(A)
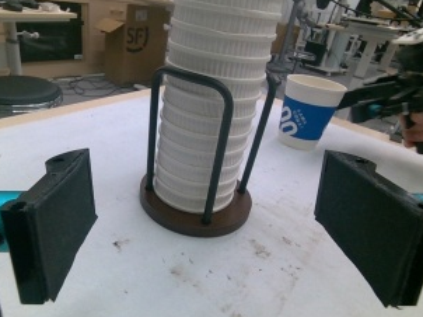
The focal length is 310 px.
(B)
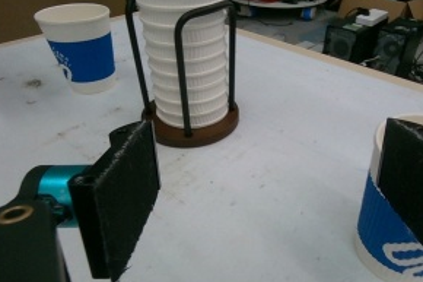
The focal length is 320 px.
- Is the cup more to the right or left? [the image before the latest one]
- right
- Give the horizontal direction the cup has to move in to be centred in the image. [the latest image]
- right
